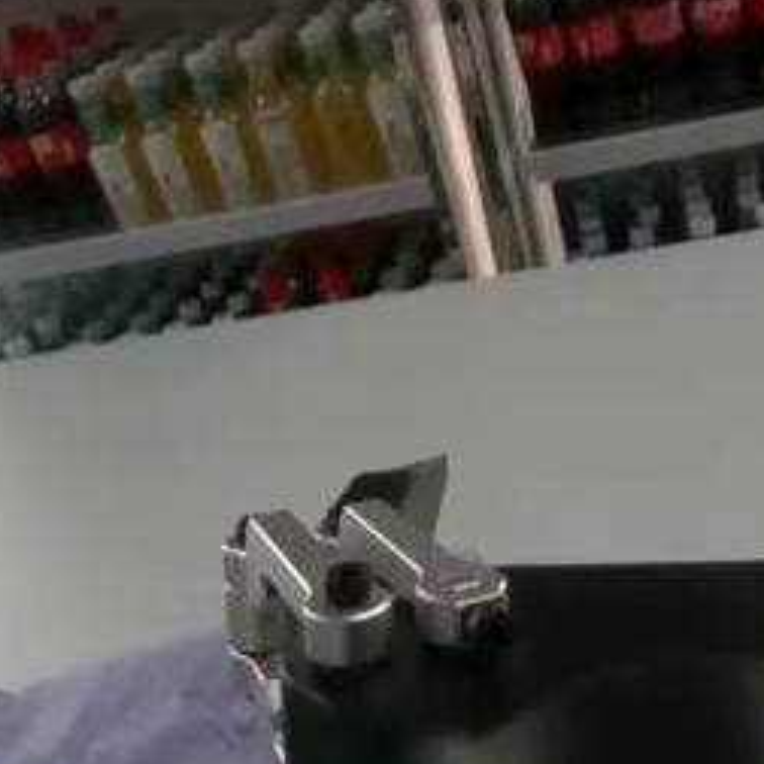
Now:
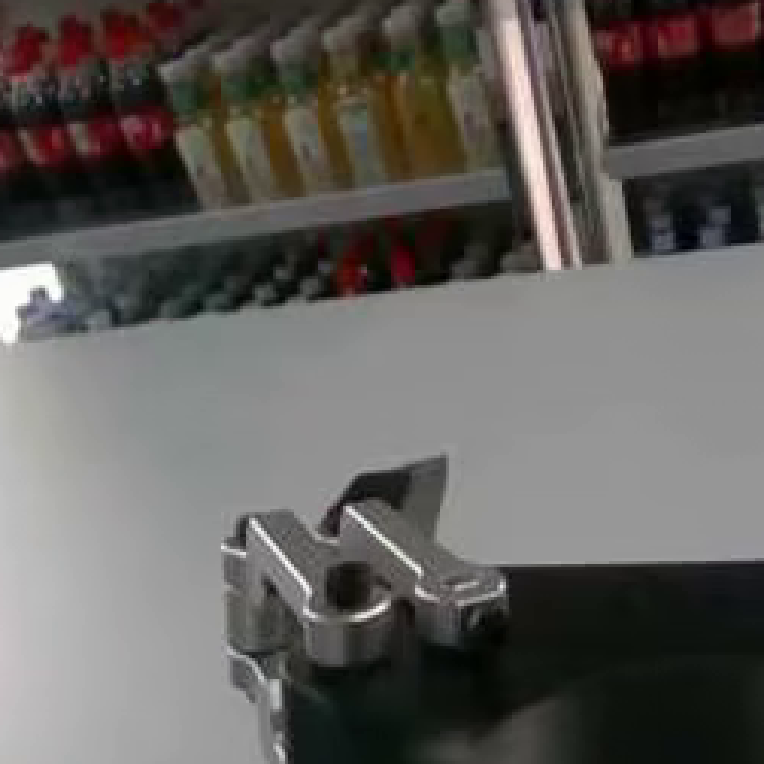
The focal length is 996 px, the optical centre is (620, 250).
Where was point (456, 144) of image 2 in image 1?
[379, 152]
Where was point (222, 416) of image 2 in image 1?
[129, 445]
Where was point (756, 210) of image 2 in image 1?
[685, 209]
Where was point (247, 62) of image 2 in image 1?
[160, 75]
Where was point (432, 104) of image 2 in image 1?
[353, 113]
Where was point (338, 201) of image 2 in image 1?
[260, 215]
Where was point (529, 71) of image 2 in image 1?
[452, 76]
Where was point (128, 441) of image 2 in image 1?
[31, 475]
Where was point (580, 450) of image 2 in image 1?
[493, 463]
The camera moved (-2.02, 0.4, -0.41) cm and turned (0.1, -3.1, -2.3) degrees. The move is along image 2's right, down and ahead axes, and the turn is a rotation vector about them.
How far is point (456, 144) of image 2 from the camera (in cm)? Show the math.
Same point in image 1: (379, 152)
Lens distortion: small
Without the rotation = (379, 152) rotated by (-0.1, 3.1, 2.3) degrees = (439, 146)
Shift in x = 439 - 456 = -17 px
Pixels from centre = 439 - 620 = -181 px
Depth = (focal length * move right - pixels from centre * move ahead) / shift = (996 * (-2.02) - (-181) * (-0.41)) / (-17) = (-2011.92 - 74.21) / (-17) = -2086.13 / (-17) = 122.7 cm
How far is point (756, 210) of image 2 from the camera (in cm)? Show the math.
Same point in image 1: (685, 209)
Lens distortion: small
Without the rotation = (685, 209) rotated by (-0.1, 3.1, 2.3) degrees = (741, 214)
Shift in x = 741 - 756 = -15 px
Pixels from centre = 741 - 620 = 121 px
Depth = (focal length * move right - pixels from centre * move ahead) / shift = (996 * (-2.02) - 121 * (-0.41)) / (-15) = (-2011.92 - (-49.61)) / (-15) = -1962.31 / (-15) = 130.8 cm
